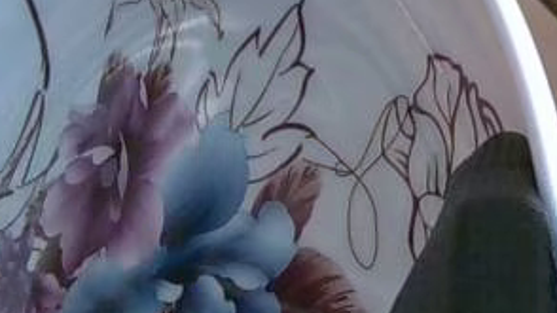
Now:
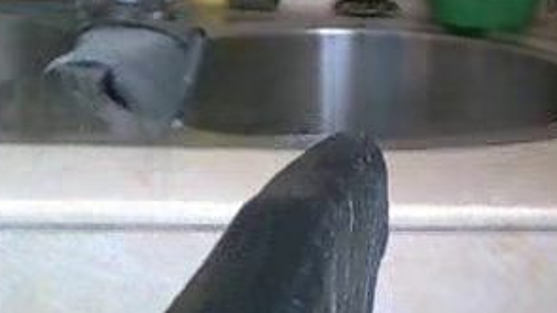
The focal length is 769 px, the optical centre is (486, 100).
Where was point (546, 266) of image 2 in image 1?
out of view
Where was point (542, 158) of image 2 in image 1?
out of view
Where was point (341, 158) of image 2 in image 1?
on the gripper
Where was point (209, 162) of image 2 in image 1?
out of view
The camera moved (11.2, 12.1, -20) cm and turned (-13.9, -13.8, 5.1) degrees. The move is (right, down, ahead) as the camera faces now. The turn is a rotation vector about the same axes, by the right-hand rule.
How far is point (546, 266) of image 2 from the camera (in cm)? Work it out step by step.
Same point in image 1: out of view, so can't triangulate
Estimated depth: about 33.8 cm
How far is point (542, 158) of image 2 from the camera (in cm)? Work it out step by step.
Same point in image 1: out of view, so can't triangulate
Estimated depth: about 39.8 cm
